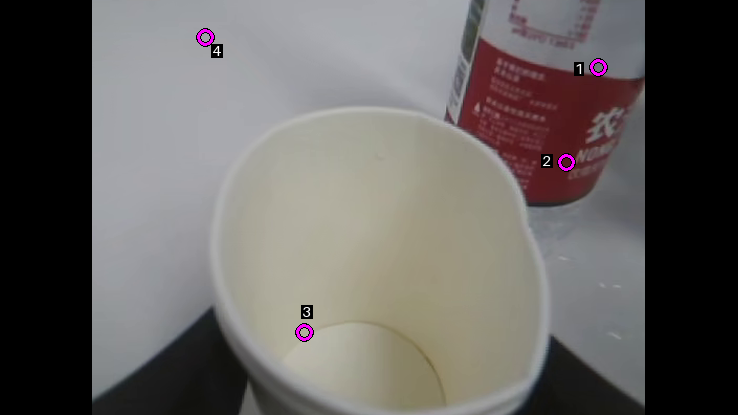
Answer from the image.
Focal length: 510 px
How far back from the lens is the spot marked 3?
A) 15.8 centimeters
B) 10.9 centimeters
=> A) 15.8 centimeters
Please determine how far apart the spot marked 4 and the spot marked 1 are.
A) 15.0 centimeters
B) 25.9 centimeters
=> B) 25.9 centimeters
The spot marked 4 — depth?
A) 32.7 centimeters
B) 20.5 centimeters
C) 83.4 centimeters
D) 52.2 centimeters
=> A) 32.7 centimeters
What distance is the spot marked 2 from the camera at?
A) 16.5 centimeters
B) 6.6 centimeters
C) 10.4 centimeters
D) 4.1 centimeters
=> A) 16.5 centimeters
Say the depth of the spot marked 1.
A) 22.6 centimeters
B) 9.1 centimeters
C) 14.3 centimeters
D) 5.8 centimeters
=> C) 14.3 centimeters
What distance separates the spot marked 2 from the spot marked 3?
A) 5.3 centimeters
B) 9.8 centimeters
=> B) 9.8 centimeters
